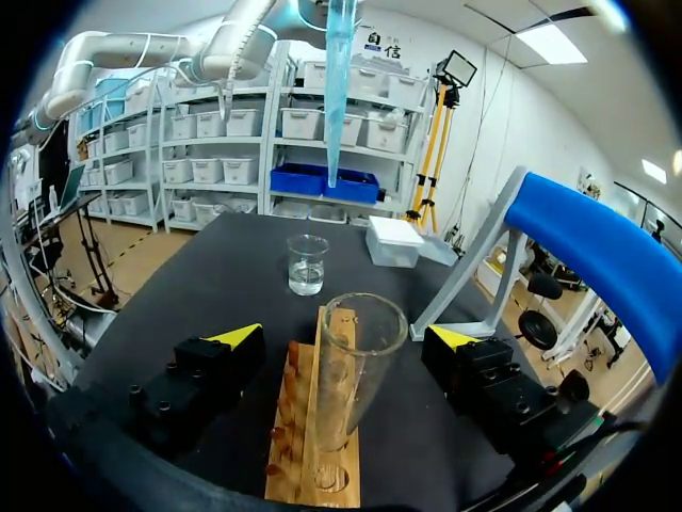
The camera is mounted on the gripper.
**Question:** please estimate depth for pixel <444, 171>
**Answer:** Maybe 84.1 in.

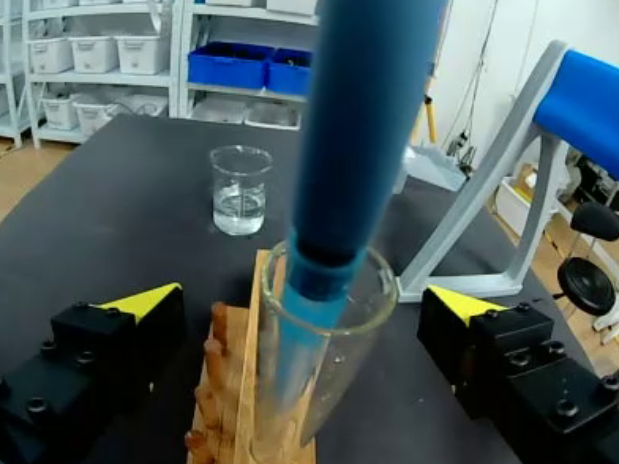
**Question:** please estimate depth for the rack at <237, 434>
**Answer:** Maybe 5.3 in.

